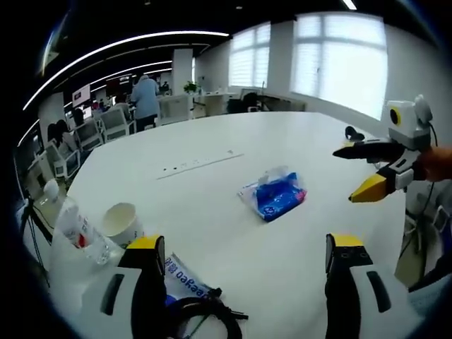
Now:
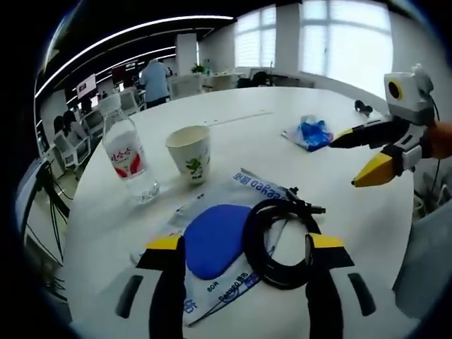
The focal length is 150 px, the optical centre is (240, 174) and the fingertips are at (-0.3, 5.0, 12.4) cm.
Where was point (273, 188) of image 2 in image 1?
[196, 284]
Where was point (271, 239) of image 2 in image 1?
[187, 329]
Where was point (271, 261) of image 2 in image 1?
out of view
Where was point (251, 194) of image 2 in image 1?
[176, 284]
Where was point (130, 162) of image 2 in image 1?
[77, 240]
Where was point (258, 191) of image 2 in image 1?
[183, 284]
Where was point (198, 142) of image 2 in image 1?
[125, 230]
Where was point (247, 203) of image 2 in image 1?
[173, 293]
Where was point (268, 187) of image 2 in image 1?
[191, 282]
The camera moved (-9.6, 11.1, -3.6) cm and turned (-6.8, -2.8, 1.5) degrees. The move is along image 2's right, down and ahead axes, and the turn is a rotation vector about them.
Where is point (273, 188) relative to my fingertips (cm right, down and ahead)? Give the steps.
Match in image 1: (196, 284)
Lens distortion: too large to triangulate
Depth by eye ~ 21.2 cm
Right of the camera = (x - centre x) * depth / focal length = (273 - 240) * 21.2 / 150 = 4.7 cm
Down from the camera = (y - centre y) * depth / focal length = (188 - 174) * 21.2 / 150 = 2.0 cm
From the fingertips = (right, down, depth) - fingertips = (4.7, 2.0, 21.2) - (-0.3, 5.0, 12.4) = (5.0, -3.0, 8.8) cm
Between the fingers? no
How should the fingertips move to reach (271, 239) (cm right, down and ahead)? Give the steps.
Match in image 1: (187, 329)
Lens distortion: too large to triangulate
Depth by eye ~ 16.7 cm
Right of the camera ~ 3.7 cm
Down from the camera ~ 7.8 cm
From the fingertips = (right, down, depth) - fingertips = (3.7, 7.8, 16.7) - (-0.3, 5.0, 12.4) = (4.0, 2.8, 4.3) cm
Between the fingers? no
